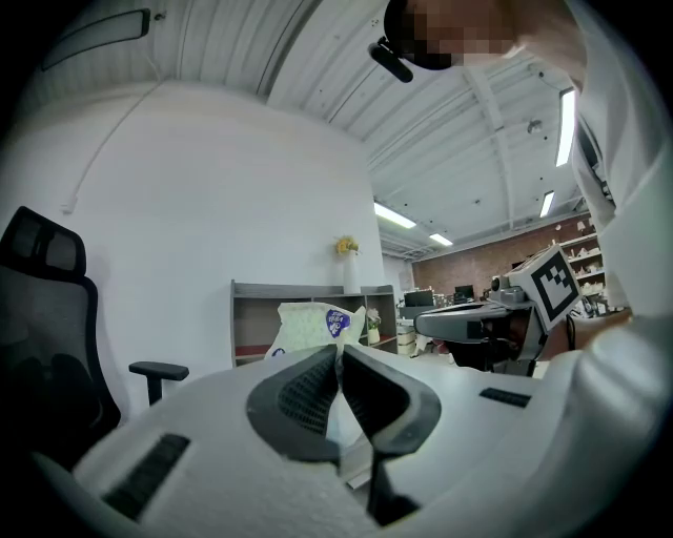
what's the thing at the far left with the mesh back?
a black office chair

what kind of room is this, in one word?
office

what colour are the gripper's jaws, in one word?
black

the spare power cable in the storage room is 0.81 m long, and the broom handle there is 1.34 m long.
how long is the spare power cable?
the spare power cable is 0.81 m long.

how far past the shelf at 258,289 is the surface at 468,191, depth-wise
153.6 cm

